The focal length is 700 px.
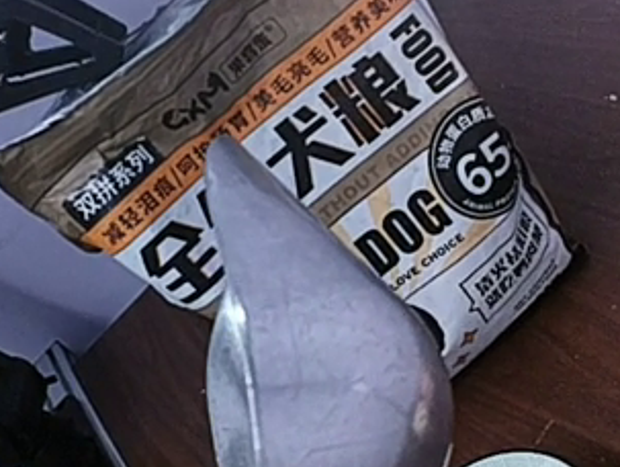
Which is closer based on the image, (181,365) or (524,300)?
(524,300)

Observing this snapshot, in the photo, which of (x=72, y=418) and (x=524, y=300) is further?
(x=72, y=418)

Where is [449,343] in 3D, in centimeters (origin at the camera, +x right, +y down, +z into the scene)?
(8.8, 6.9, 42.9)

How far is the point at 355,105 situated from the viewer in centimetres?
36.9

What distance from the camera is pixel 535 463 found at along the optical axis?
35.0 centimetres

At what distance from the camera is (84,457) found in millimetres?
611

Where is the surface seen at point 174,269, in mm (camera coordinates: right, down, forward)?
(-71, 19, 363)

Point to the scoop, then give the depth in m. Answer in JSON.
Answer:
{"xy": [326, 365], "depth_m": 0.096}

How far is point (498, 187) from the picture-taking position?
39.8 cm

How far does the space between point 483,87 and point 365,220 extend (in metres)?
0.354

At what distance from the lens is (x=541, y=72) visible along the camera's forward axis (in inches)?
25.57

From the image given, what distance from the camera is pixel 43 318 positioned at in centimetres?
78.5

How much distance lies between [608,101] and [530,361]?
258 millimetres

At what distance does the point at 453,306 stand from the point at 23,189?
25.7cm

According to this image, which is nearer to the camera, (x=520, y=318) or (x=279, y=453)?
(x=279, y=453)

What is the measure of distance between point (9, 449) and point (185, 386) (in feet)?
0.572

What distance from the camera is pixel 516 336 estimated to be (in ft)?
1.568

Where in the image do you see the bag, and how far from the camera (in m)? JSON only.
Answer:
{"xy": [383, 140], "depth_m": 0.379}

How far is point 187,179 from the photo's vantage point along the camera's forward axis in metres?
0.354
